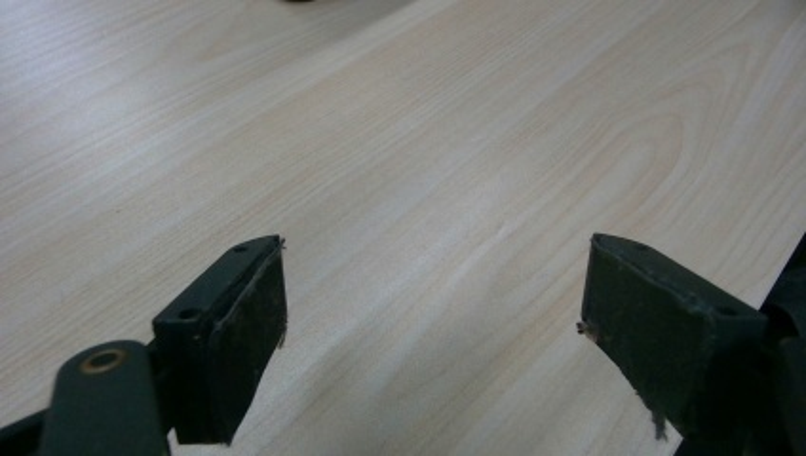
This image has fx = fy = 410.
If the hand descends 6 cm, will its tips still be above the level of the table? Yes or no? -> No.
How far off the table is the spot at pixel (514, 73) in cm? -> 0.0 cm.
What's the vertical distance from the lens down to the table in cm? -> 13.0 cm.
